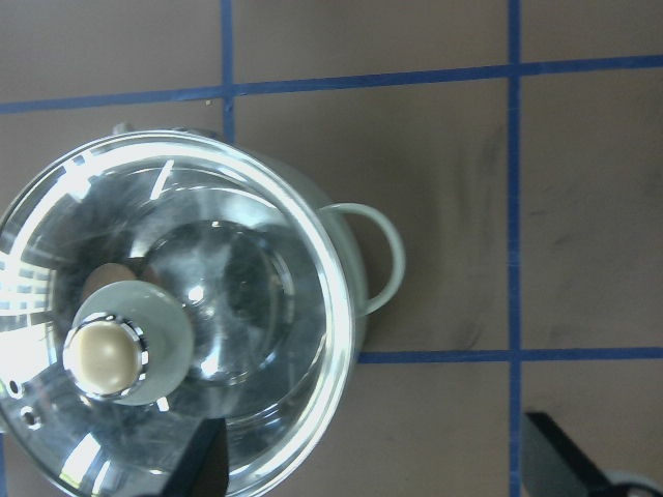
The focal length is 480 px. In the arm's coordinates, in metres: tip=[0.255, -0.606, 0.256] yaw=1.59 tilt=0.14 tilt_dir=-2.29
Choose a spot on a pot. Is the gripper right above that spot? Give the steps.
Pot: pixel (182, 279)
Going straight down, the gripper lands at: (380, 317)
Gap right in the picture ≈ -0.144 m
Gap up in the picture ≈ 0.039 m
Picture right, in the arm's axes = (cos(yaw), sin(yaw)) = (cos(1.59), sin(1.59)) = (-0.019, 1.000)
Picture up, in the arm's axes = (-sin(yaw), cos(yaw)) = (-1.000, -0.019)
Move = gap right * picture right + gap up * picture up = -0.144 * (-0.019, 1.000) + 0.039 * (-1.000, -0.019) = (-0.036, -0.145) m
Goal = tip + move = (0.255, -0.606) + (-0.036, -0.145) = (0.219, -0.751) m
Distance to move = sqrt((-0.036)^2 + (-0.145)^2) = 0.149 m
Lined up (within 0.02 m)? 0.149 >= 0.02, so no
